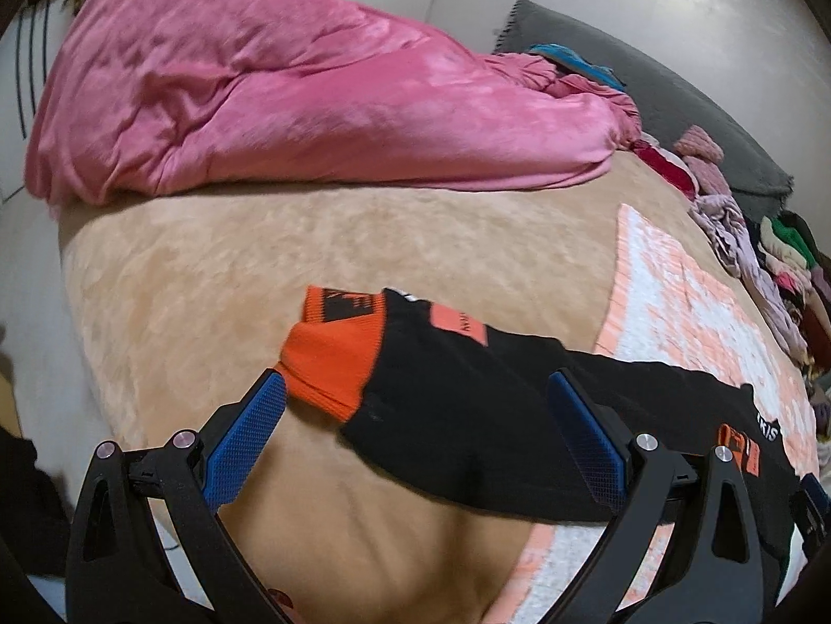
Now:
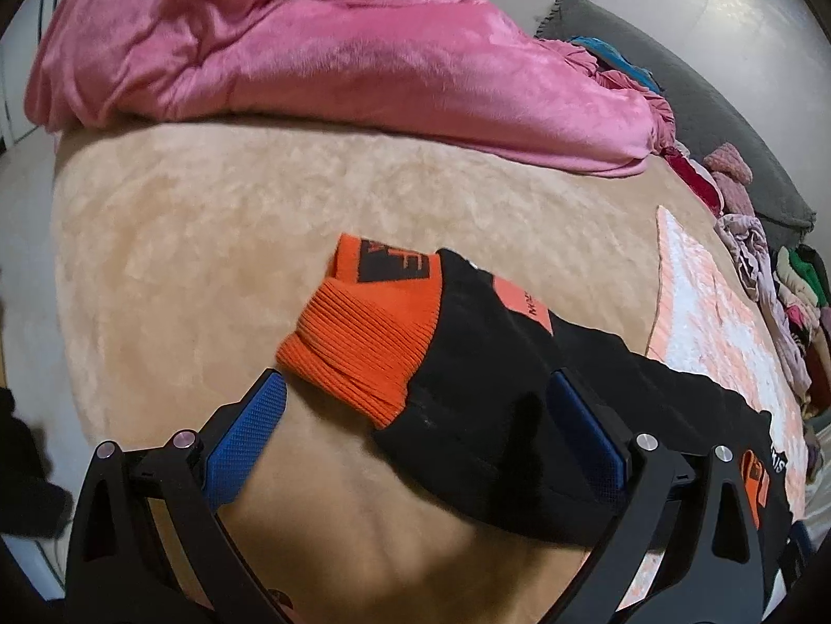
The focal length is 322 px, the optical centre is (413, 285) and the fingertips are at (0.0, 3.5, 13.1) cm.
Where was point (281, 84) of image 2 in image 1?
[250, 157]
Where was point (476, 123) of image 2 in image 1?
[424, 164]
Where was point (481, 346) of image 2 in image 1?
[415, 360]
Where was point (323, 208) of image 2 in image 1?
[295, 263]
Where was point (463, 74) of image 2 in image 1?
[404, 125]
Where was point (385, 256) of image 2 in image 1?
[341, 300]
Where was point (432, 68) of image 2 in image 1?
[376, 124]
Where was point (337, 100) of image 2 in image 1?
[300, 164]
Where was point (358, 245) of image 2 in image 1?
[321, 293]
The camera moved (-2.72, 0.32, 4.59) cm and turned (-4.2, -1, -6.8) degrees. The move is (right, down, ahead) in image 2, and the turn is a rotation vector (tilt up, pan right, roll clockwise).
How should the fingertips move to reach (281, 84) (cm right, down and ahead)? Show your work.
Same point in image 1: (250, 157)
Lens distortion: too large to triangulate
Estimated depth ≈ 19.9 cm
Right of the camera ≈ -10.3 cm
Down from the camera ≈ -15.6 cm
From the fingertips = (right, down, depth) − fingertips = (-10.3, -15.6, 19.9) − (0.0, 3.5, 13.1) = (-10.3, -19.1, 6.8) cm
Is that point where the fingertips would close? no
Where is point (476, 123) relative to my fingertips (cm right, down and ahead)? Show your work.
Same point in image 1: (424, 164)
Lens distortion: too large to triangulate
Estimated depth ≈ 28.2 cm
Right of the camera ≈ 6.1 cm
Down from the camera ≈ -15.8 cm
From the fingertips = (right, down, depth) − fingertips = (6.1, -15.8, 28.2) − (0.0, 3.5, 13.1) = (6.1, -19.3, 15.1) cm
Is that point where the fingertips would close? no
